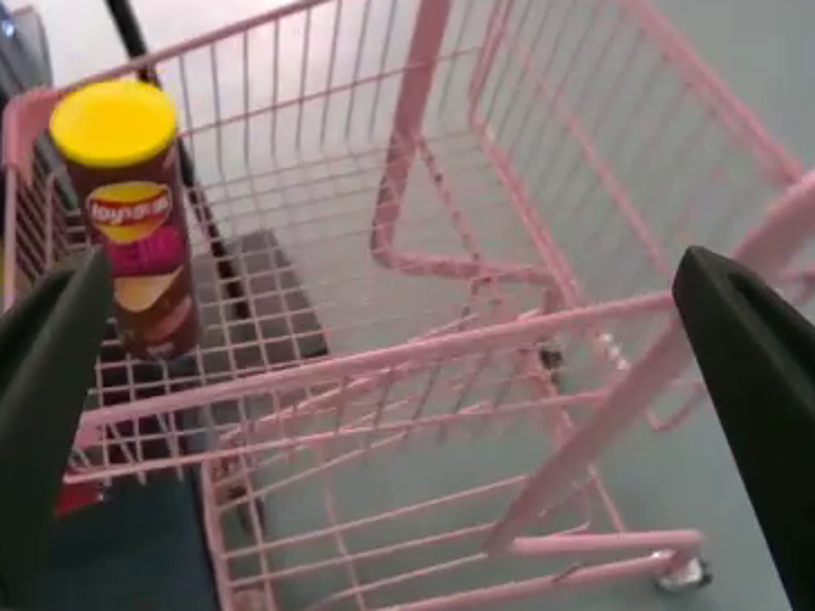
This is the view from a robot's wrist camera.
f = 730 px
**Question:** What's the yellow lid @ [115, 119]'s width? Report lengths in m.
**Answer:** 0.069 meters

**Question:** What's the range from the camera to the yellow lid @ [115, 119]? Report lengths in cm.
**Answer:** 41.1 centimeters

